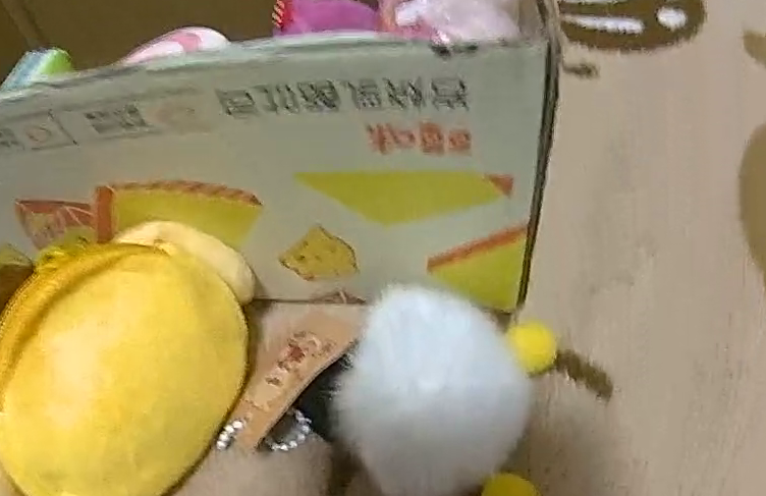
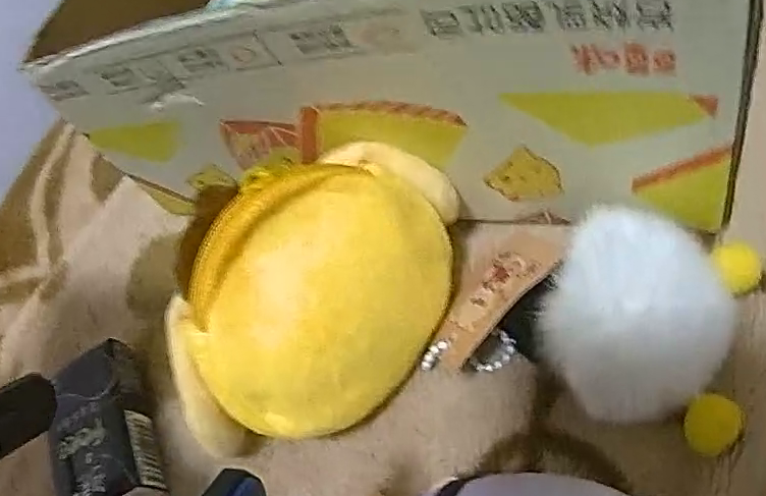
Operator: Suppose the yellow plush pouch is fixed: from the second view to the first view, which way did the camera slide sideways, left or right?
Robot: right
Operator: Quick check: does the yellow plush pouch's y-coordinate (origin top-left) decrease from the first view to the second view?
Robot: yes
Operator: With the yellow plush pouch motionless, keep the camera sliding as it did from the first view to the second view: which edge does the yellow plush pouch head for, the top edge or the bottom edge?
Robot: the top edge
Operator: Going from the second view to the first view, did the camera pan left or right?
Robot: right
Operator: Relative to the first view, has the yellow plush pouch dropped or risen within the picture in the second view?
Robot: risen
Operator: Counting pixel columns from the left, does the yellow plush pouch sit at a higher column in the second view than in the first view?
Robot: yes
